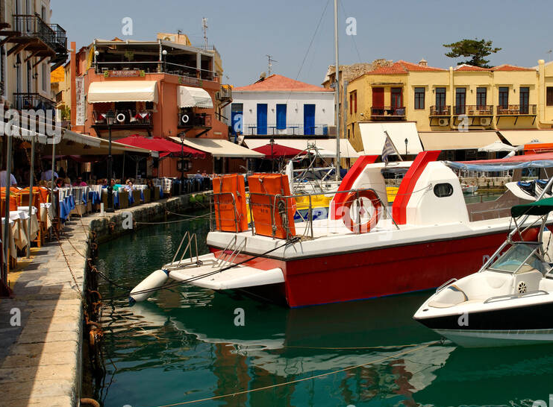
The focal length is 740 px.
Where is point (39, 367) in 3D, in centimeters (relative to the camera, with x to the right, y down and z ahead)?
(-209, 147, 674)

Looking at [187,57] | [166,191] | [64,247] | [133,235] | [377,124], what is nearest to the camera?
[64,247]

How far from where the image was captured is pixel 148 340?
37.4 ft

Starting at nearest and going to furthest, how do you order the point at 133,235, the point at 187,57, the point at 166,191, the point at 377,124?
1. the point at 133,235
2. the point at 166,191
3. the point at 377,124
4. the point at 187,57

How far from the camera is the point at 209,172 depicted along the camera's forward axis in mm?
51538

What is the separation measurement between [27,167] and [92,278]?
1587 cm

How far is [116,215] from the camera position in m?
24.5

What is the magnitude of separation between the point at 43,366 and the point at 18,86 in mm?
28234

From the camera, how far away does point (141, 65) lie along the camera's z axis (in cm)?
5103

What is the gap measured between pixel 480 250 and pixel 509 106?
144ft

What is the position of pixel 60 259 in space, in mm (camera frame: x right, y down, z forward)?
(-3965, 1059, 14121)

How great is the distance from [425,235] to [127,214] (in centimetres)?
1406

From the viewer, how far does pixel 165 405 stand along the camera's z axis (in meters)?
8.31

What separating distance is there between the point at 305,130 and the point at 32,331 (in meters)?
48.4

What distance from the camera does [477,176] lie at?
47.0 m

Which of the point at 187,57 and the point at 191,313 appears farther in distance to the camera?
the point at 187,57

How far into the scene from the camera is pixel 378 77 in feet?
176

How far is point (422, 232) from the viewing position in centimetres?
1274

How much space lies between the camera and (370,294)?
12.6m

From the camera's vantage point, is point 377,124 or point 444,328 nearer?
point 444,328

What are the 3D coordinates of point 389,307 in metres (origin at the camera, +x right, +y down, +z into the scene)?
(1.95, 1.79, 12.51)

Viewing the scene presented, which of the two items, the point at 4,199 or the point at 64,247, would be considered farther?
the point at 64,247

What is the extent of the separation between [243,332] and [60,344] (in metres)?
4.66
